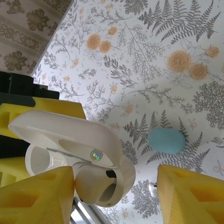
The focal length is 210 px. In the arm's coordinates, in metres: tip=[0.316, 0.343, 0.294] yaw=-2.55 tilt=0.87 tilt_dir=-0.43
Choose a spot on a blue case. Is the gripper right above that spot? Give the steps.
Blue case: at (167, 140)
Where the gripper would land: (115, 175)
Error right in the image ~ -0.056 m, ignoring height (the point only appears right of the landing spot because of the viewpoint)
Error up in the image ~ 0.029 m
Image right, in the arm's axes = (cos(yaw), sin(yaw)) = (cos(-2.55), sin(-2.55)) = (-0.830, -0.558)
Image up, in the arm's axes = (-sin(yaw), cos(yaw)) = (0.558, -0.830)
Move = error right * image right + error up * image up = -0.056 * (-0.830, -0.558) + 0.029 * (0.558, -0.830) = (0.063, 0.007) m
Target = tip + move = (0.316, 0.343) + (0.063, 0.007) = (0.379, 0.350) m
Length of the move = sqrt(0.063**2 + 0.007**2) = 0.063 m
Lined up (within 0.02 m)? 0.063 >= 0.02, so no
